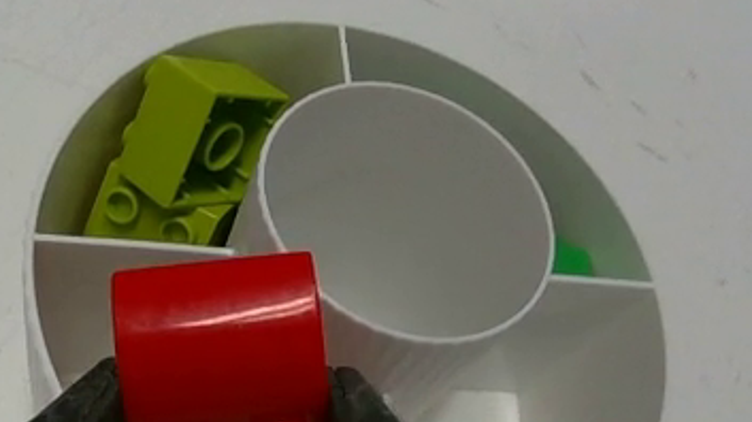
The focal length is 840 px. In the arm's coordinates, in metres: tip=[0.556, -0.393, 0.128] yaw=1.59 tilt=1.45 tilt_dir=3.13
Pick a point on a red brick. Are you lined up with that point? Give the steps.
Red brick: pixel (218, 356)
Spot straight below the gripper: (230, 383)
Offset right in the picture ≈ -0.005 m
Offset up in the picture ≈ -0.006 m (as if seen from straight overhead; perspective puts the point's pixel above the landing spot)
Picture right, in the arm's axes = (cos(yaw), sin(yaw)) = (cos(1.59), sin(1.59)) = (-0.019, 1.000)
Picture up, in the arm's axes = (-sin(yaw), cos(yaw)) = (-1.000, -0.019)
Move = offset right * picture right + offset up * picture up = -0.005 * (-0.019, 1.000) + (-0.006) * (-1.000, -0.019) = (0.006, -0.005) m
New position = tip + move = (0.556, -0.393) + (0.006, -0.005) = (0.562, -0.398) m
Length of the move = sqrt(0.006^2 + (-0.005)^2) = 0.008 m
Lined up (within 0.02 m)? 0.008 < 0.02, so yes
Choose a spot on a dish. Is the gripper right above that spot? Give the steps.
Dish: pixel (565, 412)
Spot straight below the gripper: (230, 383)
Offset right in the picture ≈ 0.103 m
Offset up in the picture ≈ 0.027 m (as if seen from straight overhead; perspective puts the point's pixel below the landing spot)
Picture right, in the arm's axes = (cos(yaw), sin(yaw)) = (cos(1.59), sin(1.59)) = (-0.019, 1.000)
Picture up, in the arm's axes = (-sin(yaw), cos(yaw)) = (-1.000, -0.019)
Move = offset right * picture right + offset up * picture up = 0.103 * (-0.019, 1.000) + 0.027 * (-1.000, -0.019) = (-0.029, 0.102) m
New position = tip + move = (0.556, -0.393) + (-0.029, 0.102) = (0.527, -0.291) m
Length of the move = sqrt((-0.029)^2 + 0.102^2) = 0.106 m
Lined up (within 0.02 m)? 0.106 >= 0.02, so no
